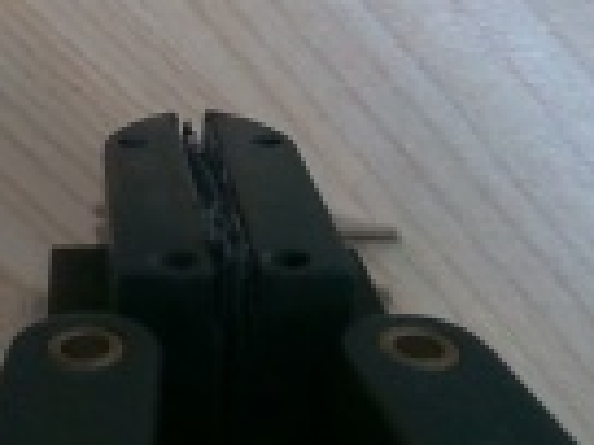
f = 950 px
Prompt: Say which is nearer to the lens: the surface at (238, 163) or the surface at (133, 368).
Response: surface at (133, 368)

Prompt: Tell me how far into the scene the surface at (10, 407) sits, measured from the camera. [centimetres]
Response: 6.4

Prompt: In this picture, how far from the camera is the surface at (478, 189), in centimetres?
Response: 15.7

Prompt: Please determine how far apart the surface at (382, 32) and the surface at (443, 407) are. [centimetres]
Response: 9.4

